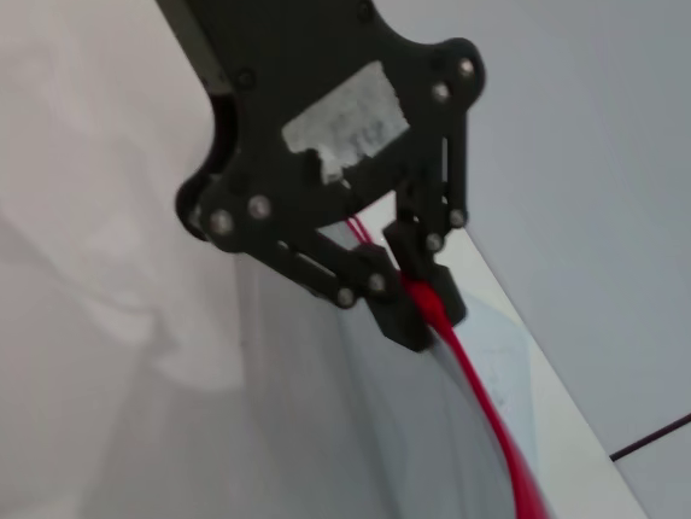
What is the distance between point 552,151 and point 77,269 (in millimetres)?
286

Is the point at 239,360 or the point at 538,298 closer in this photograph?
the point at 239,360

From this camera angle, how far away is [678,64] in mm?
391

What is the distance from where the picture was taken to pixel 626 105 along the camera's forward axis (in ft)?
1.352

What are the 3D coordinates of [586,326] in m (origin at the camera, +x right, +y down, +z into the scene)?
(0.146, 0.040, 0.440)

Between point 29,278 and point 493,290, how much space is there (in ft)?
0.918

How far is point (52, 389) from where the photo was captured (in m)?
0.267

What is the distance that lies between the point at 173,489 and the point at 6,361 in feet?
0.244

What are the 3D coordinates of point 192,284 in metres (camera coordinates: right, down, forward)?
(-0.068, 0.011, 0.327)

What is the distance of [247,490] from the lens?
287 mm

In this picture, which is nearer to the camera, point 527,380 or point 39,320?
point 39,320

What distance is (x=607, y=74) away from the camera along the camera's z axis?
41.9 centimetres

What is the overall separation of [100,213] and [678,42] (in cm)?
30.8

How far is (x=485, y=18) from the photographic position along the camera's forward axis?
0.473 m

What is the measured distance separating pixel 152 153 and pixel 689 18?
28.8 cm

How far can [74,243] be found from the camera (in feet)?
1.002

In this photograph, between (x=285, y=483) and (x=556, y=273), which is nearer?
(x=285, y=483)

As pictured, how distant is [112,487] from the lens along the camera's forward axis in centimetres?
25.9

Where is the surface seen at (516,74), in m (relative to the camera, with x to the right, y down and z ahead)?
(0.108, -0.117, 0.459)

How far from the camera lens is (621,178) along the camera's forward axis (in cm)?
41.7

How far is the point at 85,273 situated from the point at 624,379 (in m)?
0.303
